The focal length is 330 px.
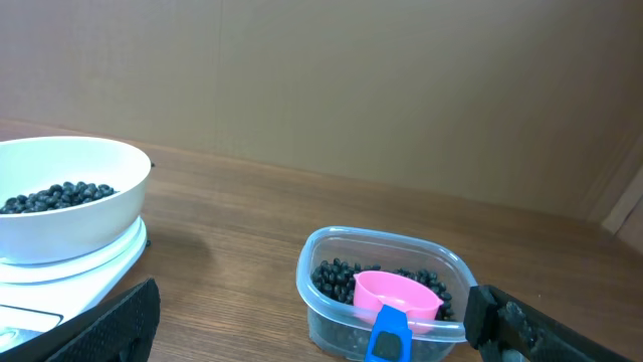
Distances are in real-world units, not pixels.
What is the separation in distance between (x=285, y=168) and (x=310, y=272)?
35.8 centimetres

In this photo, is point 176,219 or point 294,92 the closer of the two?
point 176,219

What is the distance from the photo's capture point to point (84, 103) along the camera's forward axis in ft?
2.033

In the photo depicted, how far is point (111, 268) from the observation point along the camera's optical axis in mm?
305

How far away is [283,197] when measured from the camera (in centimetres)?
53.1

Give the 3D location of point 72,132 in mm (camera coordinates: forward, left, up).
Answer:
(627, 477, 94)

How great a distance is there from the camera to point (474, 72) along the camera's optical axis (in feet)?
1.795

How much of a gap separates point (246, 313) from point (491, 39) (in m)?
0.543

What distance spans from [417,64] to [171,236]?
462 millimetres

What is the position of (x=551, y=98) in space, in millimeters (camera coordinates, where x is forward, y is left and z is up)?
(554, -400, 141)

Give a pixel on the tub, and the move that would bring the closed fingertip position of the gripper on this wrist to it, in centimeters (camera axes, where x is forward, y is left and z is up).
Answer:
[342,330], offset (16.0, -1.9, -8.3)

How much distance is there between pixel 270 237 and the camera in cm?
42.9

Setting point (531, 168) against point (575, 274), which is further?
point (531, 168)

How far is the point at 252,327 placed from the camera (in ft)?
0.992

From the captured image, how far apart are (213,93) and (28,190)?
322 millimetres

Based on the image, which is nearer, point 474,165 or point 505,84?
point 505,84

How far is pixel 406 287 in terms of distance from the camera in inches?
12.18

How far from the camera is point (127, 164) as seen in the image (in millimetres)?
366
